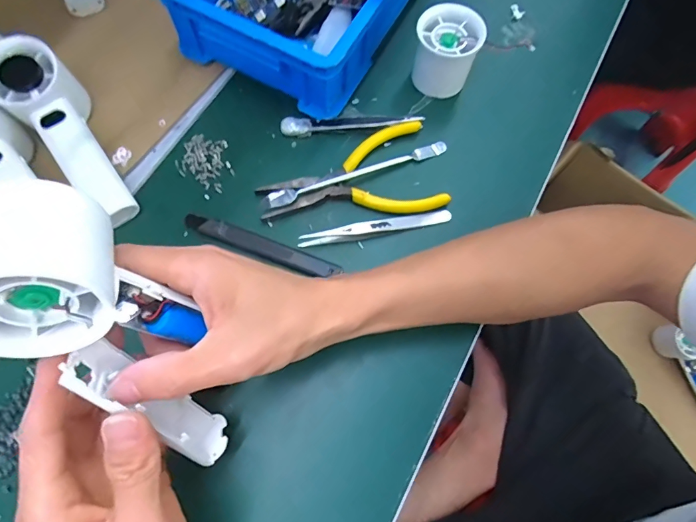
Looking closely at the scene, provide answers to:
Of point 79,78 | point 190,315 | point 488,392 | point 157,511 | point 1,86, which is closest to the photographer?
point 157,511

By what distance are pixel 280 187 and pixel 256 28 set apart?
0.120m

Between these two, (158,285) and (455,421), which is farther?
(455,421)

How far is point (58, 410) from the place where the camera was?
196 millimetres

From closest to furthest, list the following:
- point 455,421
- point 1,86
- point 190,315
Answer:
1. point 190,315
2. point 1,86
3. point 455,421

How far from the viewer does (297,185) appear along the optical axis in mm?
345

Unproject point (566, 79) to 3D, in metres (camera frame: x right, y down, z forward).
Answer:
(0.202, -0.168, 0.388)

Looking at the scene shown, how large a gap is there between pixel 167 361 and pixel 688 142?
3.624ft

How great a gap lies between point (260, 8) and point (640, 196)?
86.8cm

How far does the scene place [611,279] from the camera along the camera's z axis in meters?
0.270

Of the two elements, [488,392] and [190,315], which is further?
[488,392]

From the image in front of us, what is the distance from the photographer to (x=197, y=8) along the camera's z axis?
1.063 feet

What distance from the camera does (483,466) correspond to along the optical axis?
0.504 meters

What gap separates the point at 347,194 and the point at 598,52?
0.284 m

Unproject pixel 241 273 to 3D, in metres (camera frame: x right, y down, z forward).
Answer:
(-0.057, 0.007, 0.226)

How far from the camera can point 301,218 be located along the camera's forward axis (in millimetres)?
342

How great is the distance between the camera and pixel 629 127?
1163mm

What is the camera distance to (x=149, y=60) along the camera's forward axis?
477mm

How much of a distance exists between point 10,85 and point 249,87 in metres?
0.181

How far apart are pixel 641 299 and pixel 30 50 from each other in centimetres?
48.4

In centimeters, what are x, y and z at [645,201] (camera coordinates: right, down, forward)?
(63.2, -12.6, 89.0)

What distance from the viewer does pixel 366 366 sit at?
0.310 m

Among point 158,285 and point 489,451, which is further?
point 489,451
